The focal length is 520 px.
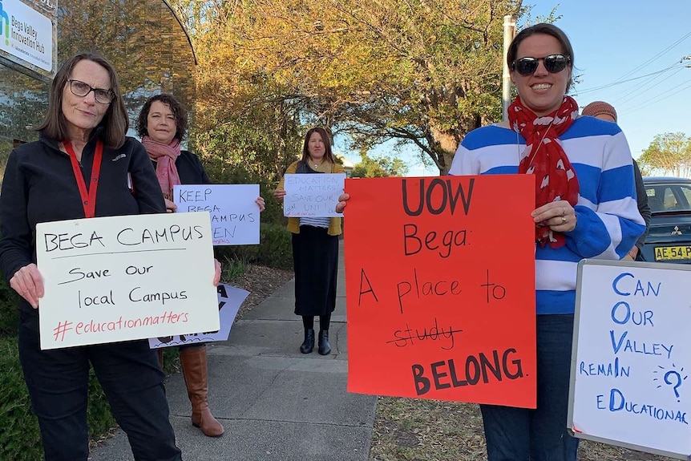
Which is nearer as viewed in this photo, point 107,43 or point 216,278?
point 216,278

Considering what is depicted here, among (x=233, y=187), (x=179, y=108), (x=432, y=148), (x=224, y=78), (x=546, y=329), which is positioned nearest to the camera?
(x=546, y=329)

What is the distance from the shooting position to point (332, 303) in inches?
196

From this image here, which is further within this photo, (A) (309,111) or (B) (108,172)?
(A) (309,111)

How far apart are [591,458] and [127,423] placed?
2.70 meters

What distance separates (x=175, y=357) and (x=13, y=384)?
6.34 feet

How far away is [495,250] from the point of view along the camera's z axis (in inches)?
71.9

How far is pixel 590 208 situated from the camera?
170 centimetres

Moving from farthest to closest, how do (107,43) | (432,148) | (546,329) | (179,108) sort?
(432,148), (107,43), (179,108), (546,329)

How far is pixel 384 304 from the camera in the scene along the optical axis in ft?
6.38

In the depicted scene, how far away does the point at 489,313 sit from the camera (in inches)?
72.7

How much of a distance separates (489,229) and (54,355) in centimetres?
170

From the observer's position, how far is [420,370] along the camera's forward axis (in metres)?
1.91

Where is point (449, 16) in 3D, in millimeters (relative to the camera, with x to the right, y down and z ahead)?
(2346, -4838, 11656)

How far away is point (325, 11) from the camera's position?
480 inches

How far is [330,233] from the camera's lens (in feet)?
15.6

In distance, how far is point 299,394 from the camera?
4008 mm

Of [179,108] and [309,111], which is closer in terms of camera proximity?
[179,108]

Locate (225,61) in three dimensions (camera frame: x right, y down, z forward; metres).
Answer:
(-2.90, -4.10, 12.50)

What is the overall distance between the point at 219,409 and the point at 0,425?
1.47 m

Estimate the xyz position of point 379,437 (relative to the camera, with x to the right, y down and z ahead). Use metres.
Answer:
(0.22, 1.34, 3.35)

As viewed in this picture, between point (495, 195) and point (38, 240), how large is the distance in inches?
64.3

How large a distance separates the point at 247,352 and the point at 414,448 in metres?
2.43
